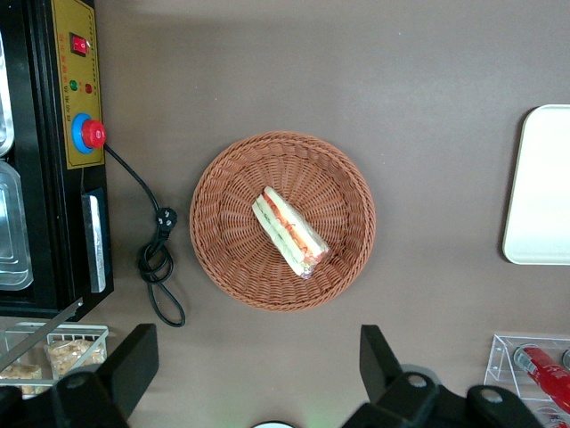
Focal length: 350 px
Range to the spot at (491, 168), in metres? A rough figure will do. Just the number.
0.57
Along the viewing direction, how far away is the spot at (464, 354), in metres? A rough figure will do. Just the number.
0.65
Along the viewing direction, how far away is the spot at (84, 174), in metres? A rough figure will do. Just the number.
0.51
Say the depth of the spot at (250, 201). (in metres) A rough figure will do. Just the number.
0.57
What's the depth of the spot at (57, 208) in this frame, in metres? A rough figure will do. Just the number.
0.46
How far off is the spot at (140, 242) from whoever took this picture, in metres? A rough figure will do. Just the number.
0.61
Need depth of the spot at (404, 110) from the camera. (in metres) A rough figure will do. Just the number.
0.55
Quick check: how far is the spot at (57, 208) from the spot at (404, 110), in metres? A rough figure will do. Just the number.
0.53
